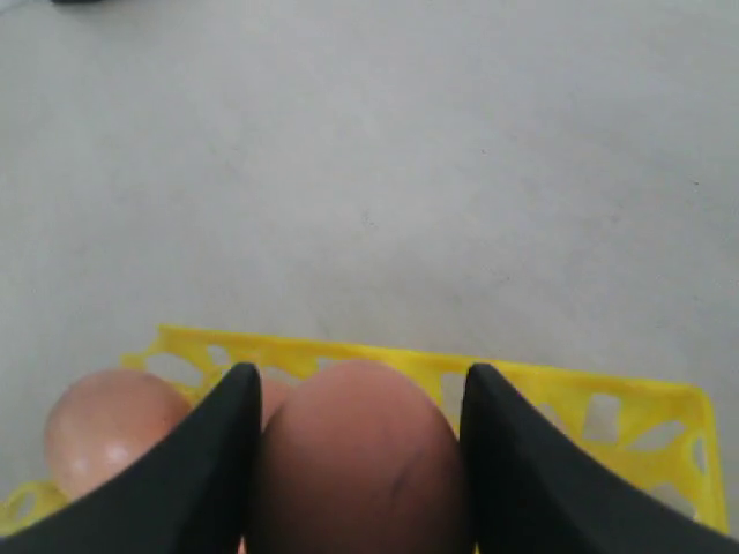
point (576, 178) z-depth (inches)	11
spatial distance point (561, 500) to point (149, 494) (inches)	2
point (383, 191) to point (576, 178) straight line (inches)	4
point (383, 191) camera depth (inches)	12
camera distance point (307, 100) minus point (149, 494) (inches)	12
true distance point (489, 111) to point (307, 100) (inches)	5
